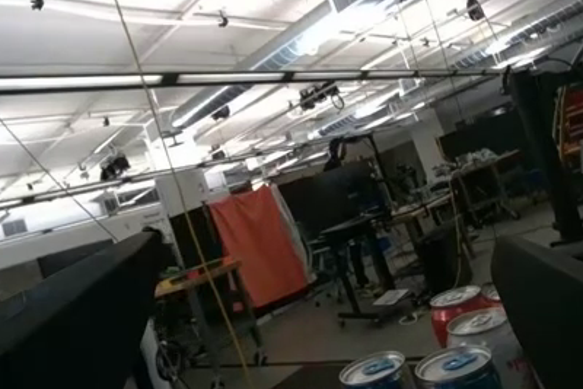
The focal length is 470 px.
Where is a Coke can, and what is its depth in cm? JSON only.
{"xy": [456, 300], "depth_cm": 48.2}
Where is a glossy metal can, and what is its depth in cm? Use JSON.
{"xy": [456, 373], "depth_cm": 30.0}
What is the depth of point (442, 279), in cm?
424.4
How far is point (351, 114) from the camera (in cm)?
533.0
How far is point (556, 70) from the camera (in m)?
1.017
